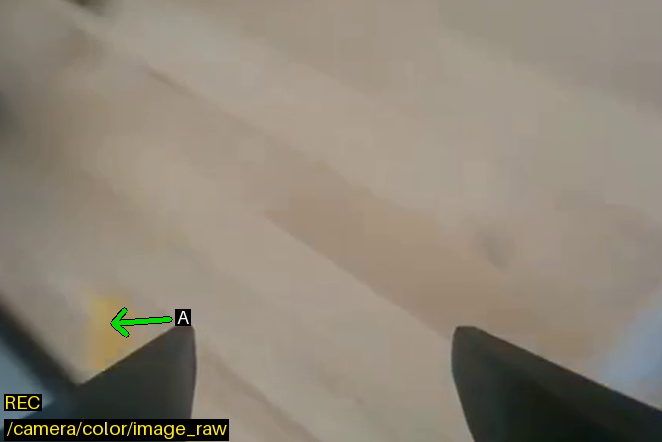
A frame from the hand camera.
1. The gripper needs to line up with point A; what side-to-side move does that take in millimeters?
Left: 140 mm
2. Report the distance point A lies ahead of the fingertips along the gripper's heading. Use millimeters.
236 mm
